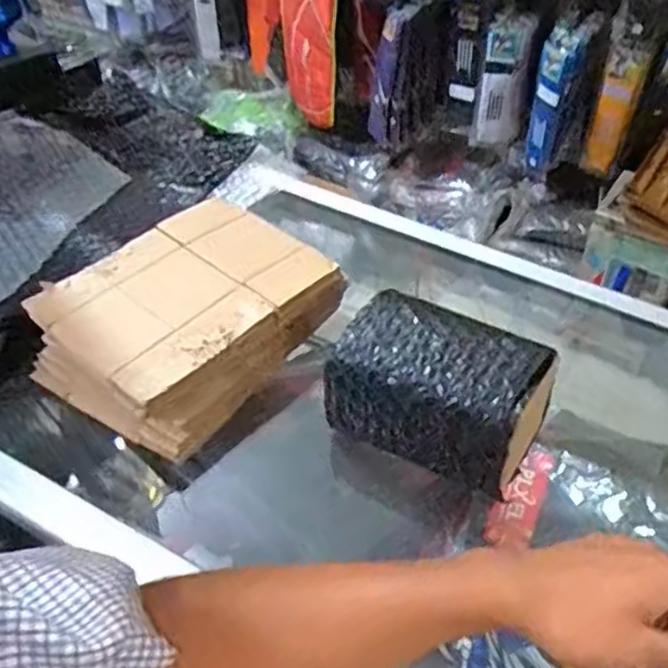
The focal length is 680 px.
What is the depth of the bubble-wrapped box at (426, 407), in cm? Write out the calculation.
Edge pixels: (333, 343), (540, 430)
Real size ~ 16.3 cm
Size in pixels = sqrt((540 - 333)**2 + (430 - 343)**2) = 225 px
Depth = focal length * real size / size in pixels = 680 * 16.3 / 225 = 49.3 cm
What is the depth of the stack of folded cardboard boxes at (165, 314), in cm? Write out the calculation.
Edge pixels: (76, 408), (266, 221)
Real size ~ 22.5 cm
Size in pixels = sqrt((266 - 76)**2 + (408 - 221)**2) = 267 px
Depth = focal length * real size / size in pixels = 680 * 22.5 / 267 = 57.3 cm
